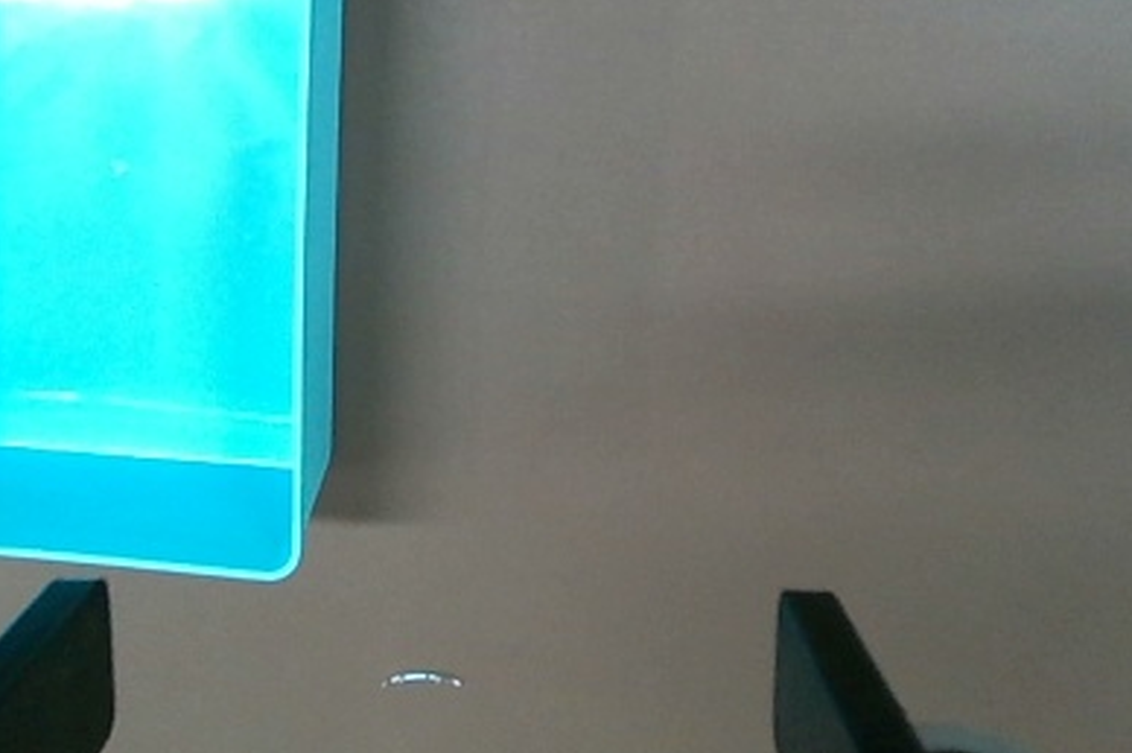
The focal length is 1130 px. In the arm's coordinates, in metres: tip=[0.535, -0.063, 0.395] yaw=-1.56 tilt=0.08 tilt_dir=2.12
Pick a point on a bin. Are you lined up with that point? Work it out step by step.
Bin: at (319, 159)
Spot straight below the gripper: (549, 248)
Offset right in the picture ≈ -0.101 m
Offset up in the picture ≈ 0.049 m
Picture right, in the arm's axes = (cos(yaw), sin(yaw)) = (cos(-1.56), sin(-1.56)) = (0.011, -1.000)
Picture up, in the arm's axes = (-sin(yaw), cos(yaw)) = (1.000, 0.011)
Move = offset right × picture right + offset up × picture up = -0.101 × (0.011, -1.000) + 0.049 × (1.000, 0.011) = (0.048, 0.102) m
Target = tip + move = (0.535, -0.063) + (0.048, 0.102) = (0.583, 0.039) m
Length of the move = √(0.048² + 0.102²) = 0.113 m
Lined up (within 0.02 m)? 0.113 ≥ 0.02, so no
